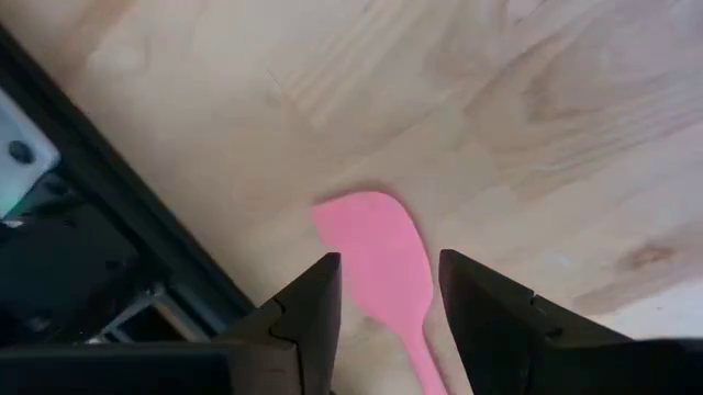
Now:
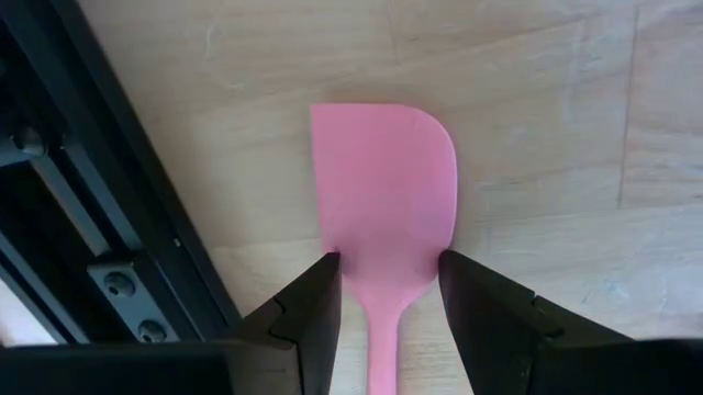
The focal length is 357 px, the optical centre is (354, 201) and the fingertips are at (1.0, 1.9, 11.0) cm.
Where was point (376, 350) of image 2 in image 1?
[419, 368]
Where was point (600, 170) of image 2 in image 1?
[494, 188]
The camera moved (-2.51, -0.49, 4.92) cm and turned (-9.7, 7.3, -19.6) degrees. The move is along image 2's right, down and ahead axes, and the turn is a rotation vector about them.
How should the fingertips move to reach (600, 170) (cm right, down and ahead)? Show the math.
Match in image 1: (494, 188)
Lens distortion: small
With the camera's turn undone = (494, 188) rotated by (9.7, -7.3, 19.6) degrees = (452, 169)
Disparity in x = 452 − 600 = -148 px
Pixels from centre = 452 − 354 = 98 px
Depth = (focal length × move right − pixels from centre × move ahead) / disparity = (357 × (-2.51) − 98 × 4.92) / (-148) = (-896.07 − 482.16) / (-148) = -1378.23 / (-148) = 9.3 cm
Right of the camera = (x − centre x) × depth / focal length = (600 − 354) × 9.3 / 357 = 6.4 cm
Down from the camera = (y − centre y) × depth / focal length = (170 − 201) × 9.3 / 357 = -0.8 cm
Offset = (right, down, depth) − fingertips = (6.4, -0.8, 9.3) − (1.0, 1.9, 11.0) = (5.4, -2.7, -1.7) cm
Between the fingers? no
